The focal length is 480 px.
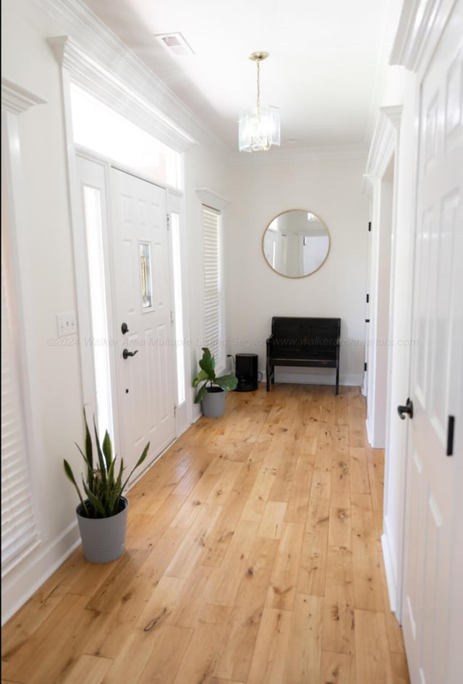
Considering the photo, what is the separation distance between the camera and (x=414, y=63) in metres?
1.57

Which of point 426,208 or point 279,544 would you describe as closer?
point 426,208

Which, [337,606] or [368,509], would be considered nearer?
[337,606]

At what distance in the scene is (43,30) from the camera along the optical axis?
2109 millimetres

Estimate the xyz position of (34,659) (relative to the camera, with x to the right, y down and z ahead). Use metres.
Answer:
(-0.72, 1.16, 1.76)

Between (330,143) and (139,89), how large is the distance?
2.77 meters

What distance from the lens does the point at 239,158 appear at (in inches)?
219

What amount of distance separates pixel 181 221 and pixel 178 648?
308 centimetres

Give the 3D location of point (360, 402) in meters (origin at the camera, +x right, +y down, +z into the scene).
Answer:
(1.34, 0.63, 5.00)

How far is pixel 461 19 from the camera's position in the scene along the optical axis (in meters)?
1.02

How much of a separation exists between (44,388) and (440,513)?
1.70 meters

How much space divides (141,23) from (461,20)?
2043 millimetres

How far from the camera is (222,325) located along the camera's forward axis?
555cm

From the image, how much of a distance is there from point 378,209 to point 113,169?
73.7 inches

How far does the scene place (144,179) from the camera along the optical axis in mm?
3217

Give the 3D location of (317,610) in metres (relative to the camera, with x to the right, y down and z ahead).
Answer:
(0.36, 1.12, 2.00)

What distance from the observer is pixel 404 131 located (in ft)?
6.59

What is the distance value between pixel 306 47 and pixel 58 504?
113 inches

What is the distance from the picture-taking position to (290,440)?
397cm

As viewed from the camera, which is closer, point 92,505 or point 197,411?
point 92,505

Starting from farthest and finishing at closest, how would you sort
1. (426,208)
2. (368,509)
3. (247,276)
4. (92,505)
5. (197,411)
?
(247,276) > (197,411) > (368,509) > (92,505) > (426,208)

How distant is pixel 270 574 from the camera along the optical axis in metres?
2.25

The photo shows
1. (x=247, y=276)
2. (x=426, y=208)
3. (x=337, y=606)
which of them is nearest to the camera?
(x=426, y=208)
